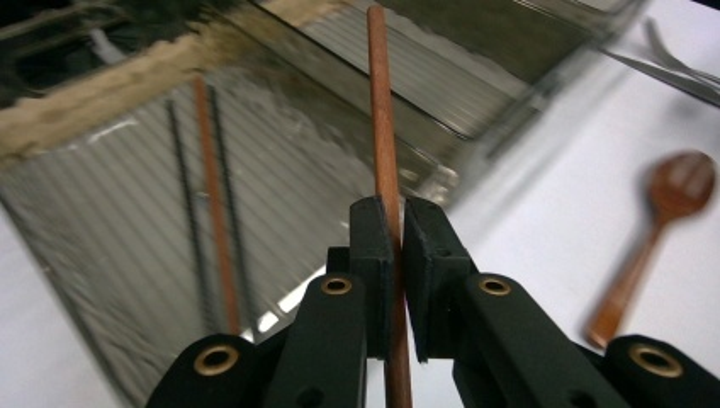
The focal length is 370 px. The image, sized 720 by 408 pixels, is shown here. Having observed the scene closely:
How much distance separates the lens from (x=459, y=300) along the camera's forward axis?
0.231 feet

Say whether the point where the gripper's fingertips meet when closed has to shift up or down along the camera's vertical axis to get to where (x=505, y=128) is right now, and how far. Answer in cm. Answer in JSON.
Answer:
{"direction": "up", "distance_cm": 5.3}

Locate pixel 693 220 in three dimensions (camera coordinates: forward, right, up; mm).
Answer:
(262, 239, -12)

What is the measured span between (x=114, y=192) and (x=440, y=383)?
0.789ft

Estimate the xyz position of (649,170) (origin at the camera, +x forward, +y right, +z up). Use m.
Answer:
(0.286, 0.227, 0.026)

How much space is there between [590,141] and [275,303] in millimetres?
276

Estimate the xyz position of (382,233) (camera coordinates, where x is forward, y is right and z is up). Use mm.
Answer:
(86, 5, -7)

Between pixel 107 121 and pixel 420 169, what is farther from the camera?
pixel 107 121

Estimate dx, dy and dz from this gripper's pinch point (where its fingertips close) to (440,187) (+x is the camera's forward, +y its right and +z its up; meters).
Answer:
(0.112, 0.040, 0.017)

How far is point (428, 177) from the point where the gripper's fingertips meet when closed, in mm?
120

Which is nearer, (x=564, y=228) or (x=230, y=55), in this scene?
(x=564, y=228)

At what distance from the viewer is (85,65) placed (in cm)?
26.5

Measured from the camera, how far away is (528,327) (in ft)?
0.190

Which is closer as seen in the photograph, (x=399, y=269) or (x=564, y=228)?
(x=399, y=269)

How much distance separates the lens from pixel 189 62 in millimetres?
316

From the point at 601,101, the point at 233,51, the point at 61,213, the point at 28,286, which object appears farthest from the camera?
the point at 601,101

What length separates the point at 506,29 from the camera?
0.991 feet

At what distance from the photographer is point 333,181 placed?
0.864 feet

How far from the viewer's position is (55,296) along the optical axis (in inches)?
8.27

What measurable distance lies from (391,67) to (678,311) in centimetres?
27.9

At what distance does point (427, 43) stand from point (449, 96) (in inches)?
2.91

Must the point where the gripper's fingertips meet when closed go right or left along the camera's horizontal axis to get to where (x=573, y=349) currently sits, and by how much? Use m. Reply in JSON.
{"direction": "right", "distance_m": 0.021}

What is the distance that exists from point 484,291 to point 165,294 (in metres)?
0.203

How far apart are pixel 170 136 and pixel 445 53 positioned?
0.254 m

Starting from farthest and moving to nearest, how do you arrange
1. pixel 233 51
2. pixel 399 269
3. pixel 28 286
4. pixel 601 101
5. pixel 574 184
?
pixel 601 101
pixel 233 51
pixel 574 184
pixel 28 286
pixel 399 269

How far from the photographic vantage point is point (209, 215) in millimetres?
244

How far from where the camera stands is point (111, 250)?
0.227 metres
